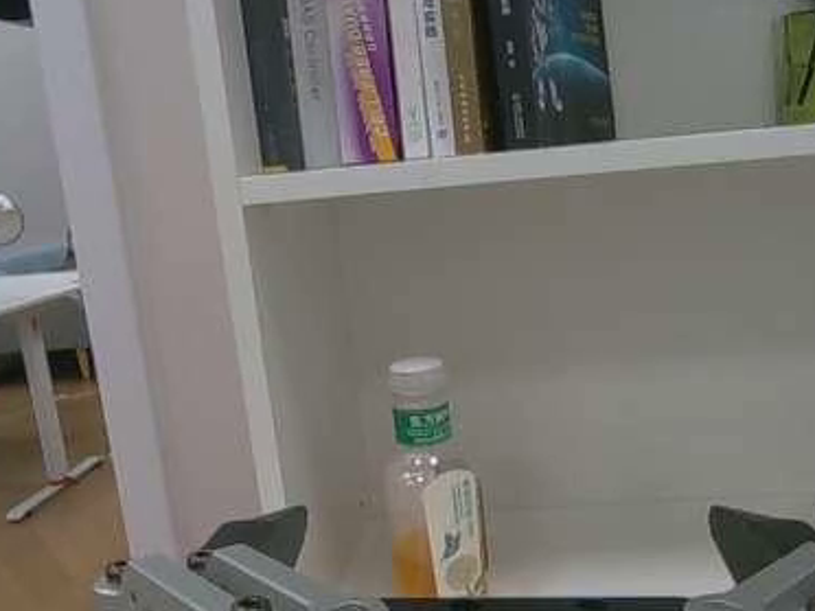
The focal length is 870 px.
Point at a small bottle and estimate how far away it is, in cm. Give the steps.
Position in the image: (430, 487)
Edge pixels: (386, 482), (473, 474)
Apparent size = sqrt((473 - 386)^2 + (482 - 474)^2) = 87 px
Actual size ≈ 6.4 cm
Depth = focal length * actual size / apparent size = 870 * 6.4 / 87 = 64.0 cm
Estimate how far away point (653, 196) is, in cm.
77.2
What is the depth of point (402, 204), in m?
0.80
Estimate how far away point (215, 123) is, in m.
0.55
